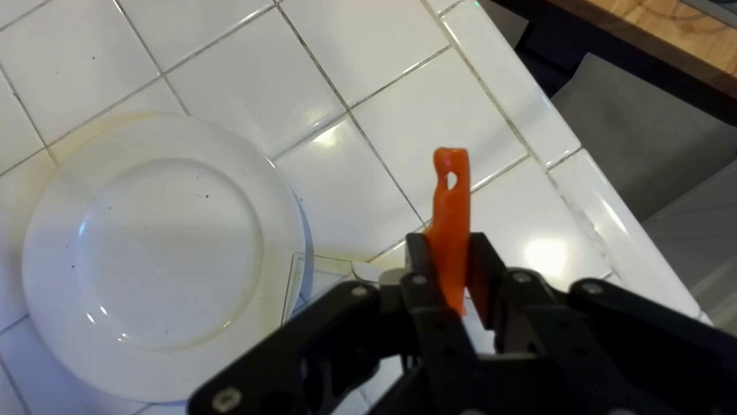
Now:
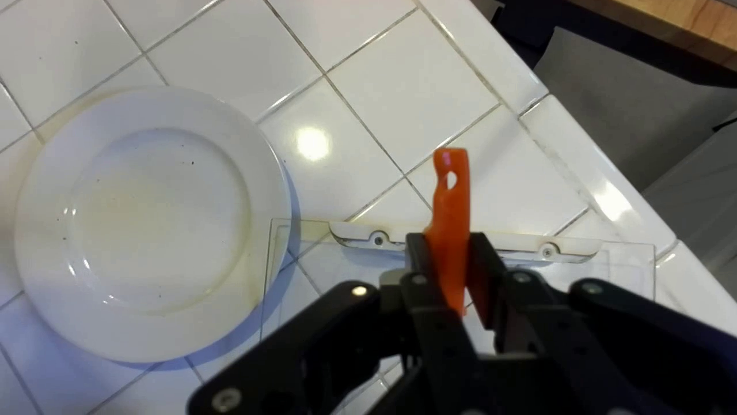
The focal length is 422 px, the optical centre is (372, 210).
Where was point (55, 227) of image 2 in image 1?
[64, 255]
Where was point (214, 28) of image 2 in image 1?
[236, 53]
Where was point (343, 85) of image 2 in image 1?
[367, 124]
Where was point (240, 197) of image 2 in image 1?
[253, 236]
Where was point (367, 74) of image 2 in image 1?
[392, 113]
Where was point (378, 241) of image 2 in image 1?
hidden
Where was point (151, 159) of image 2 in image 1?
[164, 189]
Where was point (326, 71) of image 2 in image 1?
[350, 107]
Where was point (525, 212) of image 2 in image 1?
[546, 272]
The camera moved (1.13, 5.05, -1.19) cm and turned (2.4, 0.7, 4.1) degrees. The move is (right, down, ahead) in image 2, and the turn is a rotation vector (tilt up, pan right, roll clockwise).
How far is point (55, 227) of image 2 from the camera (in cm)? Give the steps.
In image 1: (64, 255)
Lens distortion: small
Corrected for the turn = (64, 255) rotated by (-2.4, -0.7, -4.1) degrees = (59, 296)
Shift in y = 296 - 227 = 69 px
Pixels from centre = 296 - 210 = 86 px
Depth = (focal length * move down - pixels from centre * move ahead) / shift = (422 * 5.05 - 86 * (-1.19)) / 69 = (2131.1 - (-102.34)) / 69 = 2233.44 / 69 = 32.4 cm
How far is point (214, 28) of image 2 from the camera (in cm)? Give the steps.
In image 1: (236, 53)
Lens distortion: small
Corrected for the turn = (236, 53) rotated by (-2.4, -0.7, -4.1) degrees = (222, 82)
Shift in y = 82 - 28 = 54 px
Pixels from centre = 82 - 210 = -128 px
Depth = (focal length * move down - pixels from centre * move ahead) / shift = (422 * 5.05 - (-128) * (-1.19)) / 54 = (2131.1 - 152.32) / 54 = 1978.78 / 54 = 36.6 cm
